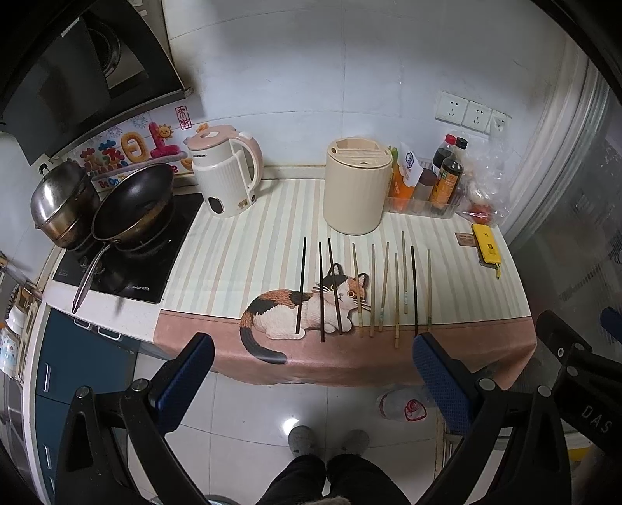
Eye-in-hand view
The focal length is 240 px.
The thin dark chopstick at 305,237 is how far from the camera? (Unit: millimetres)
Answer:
597
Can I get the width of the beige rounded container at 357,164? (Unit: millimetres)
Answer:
142
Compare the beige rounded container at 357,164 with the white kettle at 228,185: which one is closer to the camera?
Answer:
beige rounded container
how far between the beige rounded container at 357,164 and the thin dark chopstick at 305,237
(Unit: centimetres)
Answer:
22.9
